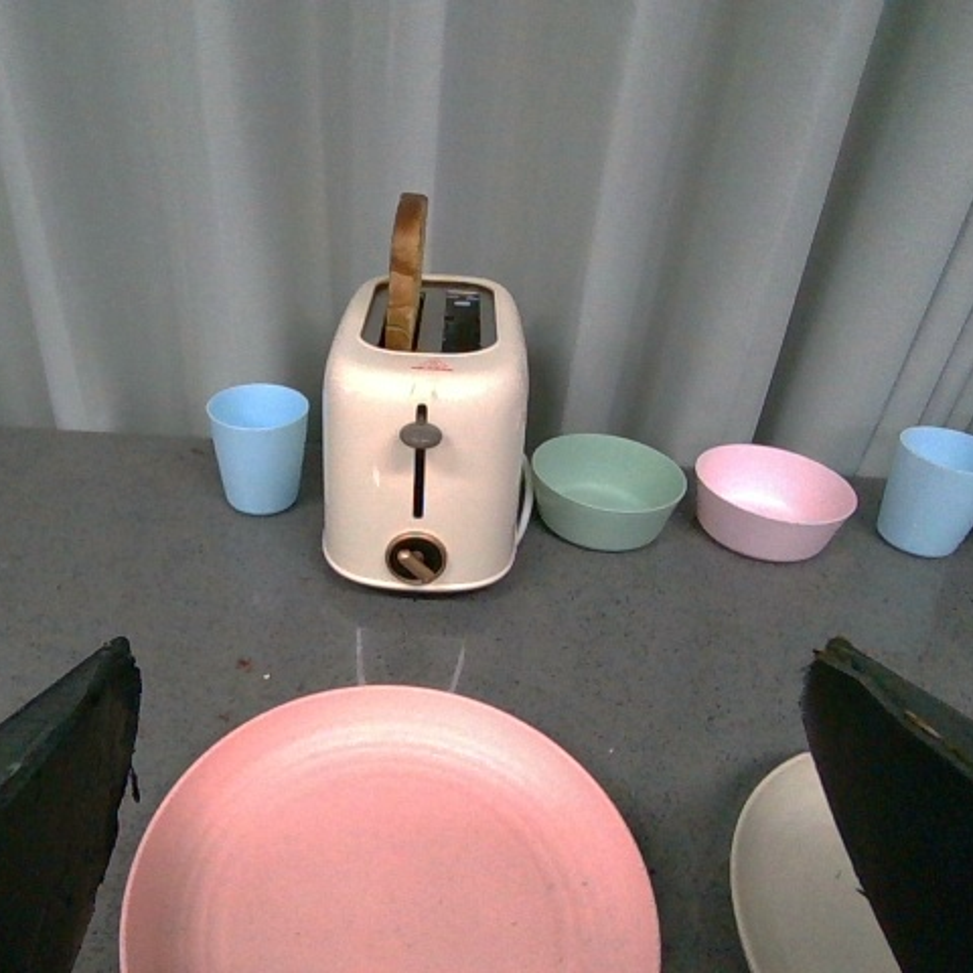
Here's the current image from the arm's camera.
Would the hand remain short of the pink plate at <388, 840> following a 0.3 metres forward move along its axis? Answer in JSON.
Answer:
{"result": false}
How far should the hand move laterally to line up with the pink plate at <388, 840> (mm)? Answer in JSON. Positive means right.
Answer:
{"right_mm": -13}
